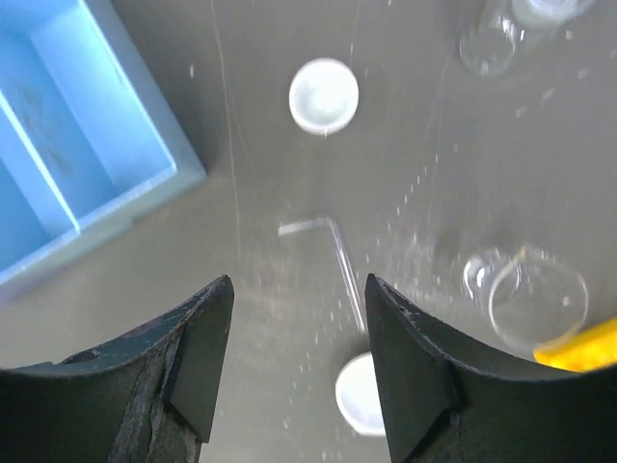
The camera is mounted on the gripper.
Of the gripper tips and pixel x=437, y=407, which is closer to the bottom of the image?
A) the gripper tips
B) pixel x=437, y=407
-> B
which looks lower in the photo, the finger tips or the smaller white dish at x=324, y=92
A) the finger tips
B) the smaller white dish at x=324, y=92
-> A
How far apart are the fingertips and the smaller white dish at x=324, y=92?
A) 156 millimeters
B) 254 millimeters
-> A
